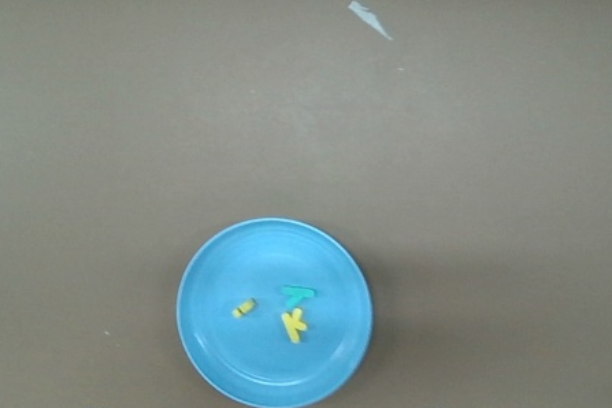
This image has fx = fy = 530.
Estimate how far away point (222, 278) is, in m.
0.55
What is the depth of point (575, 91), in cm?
51.6
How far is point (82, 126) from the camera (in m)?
0.56
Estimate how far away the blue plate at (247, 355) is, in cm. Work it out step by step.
True size ≈ 19.8 cm
Edges: (177, 313), (371, 313)
Size in pixels = 371 - 177 = 194 px
Distance from the camera = focal length · true size / size in pixels = 530 · 19.8 / 194 = 54.1 cm
